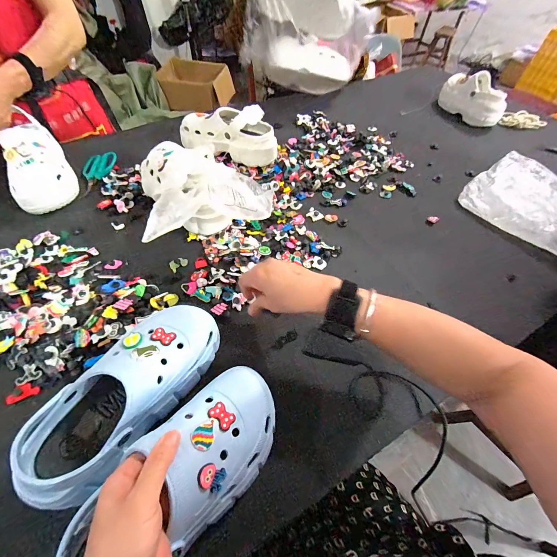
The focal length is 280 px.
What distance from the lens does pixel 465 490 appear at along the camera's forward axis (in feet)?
3.108

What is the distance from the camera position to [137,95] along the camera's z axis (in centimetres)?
194.7

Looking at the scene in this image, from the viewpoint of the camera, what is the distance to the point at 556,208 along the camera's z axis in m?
0.621

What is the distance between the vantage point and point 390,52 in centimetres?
146.9

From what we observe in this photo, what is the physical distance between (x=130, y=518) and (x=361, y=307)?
27.6cm

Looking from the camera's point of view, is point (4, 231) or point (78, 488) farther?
point (4, 231)

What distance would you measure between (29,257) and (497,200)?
3.135 feet

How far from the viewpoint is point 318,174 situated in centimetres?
69.4

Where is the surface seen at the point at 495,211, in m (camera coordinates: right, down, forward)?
(0.484, -0.149, 0.621)

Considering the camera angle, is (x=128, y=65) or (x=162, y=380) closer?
(x=162, y=380)

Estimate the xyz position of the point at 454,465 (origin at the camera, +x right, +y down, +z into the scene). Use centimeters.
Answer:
(62.0, 65.9, 98.2)

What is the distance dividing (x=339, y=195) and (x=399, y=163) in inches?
9.31

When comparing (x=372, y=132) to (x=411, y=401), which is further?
(x=372, y=132)

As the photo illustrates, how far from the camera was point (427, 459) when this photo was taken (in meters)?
1.001

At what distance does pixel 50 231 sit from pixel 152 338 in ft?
1.306

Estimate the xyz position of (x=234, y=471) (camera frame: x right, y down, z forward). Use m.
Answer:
(-0.045, 0.195, 0.282)

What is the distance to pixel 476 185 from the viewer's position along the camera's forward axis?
0.656 m

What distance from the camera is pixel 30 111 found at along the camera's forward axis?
648 mm

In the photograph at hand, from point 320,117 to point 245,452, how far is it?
0.922 metres

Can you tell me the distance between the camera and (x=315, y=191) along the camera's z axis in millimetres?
674

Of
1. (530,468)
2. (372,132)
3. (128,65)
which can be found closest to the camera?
(530,468)

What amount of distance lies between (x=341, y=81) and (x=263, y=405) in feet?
3.301

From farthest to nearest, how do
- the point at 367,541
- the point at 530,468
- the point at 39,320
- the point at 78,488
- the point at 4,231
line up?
the point at 4,231 > the point at 39,320 > the point at 367,541 > the point at 78,488 > the point at 530,468
